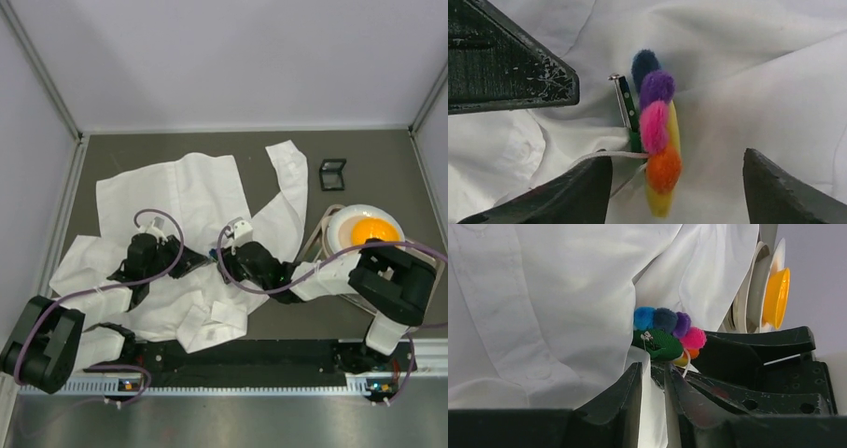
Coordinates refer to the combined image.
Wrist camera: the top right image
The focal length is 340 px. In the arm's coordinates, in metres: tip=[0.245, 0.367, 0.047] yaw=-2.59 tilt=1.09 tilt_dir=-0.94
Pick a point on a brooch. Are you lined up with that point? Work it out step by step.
Brooch: pixel (656, 134)
Going straight down, the gripper lands at: (677, 156)
Offset right in the image ≈ -0.004 m
Offset up in the image ≈ 0.006 m
Image right, in the arm's axes = (cos(yaw), sin(yaw)) = (cos(-2.59), sin(-2.59)) = (-0.852, -0.524)
Image up, in the arm's axes = (-sin(yaw), cos(yaw)) = (0.524, -0.852)
Move = offset right × image right + offset up × image up = -0.004 × (-0.852, -0.524) + 0.006 × (0.524, -0.852) = (0.007, -0.003) m
Goal = tip + move = (0.245, 0.367) + (0.007, -0.003) = (0.252, 0.364) m
Distance to move = √(0.007² + (-0.003)²) = 0.008 m
Lined up (within 0.02 m)? 0.008 < 0.02, so yes
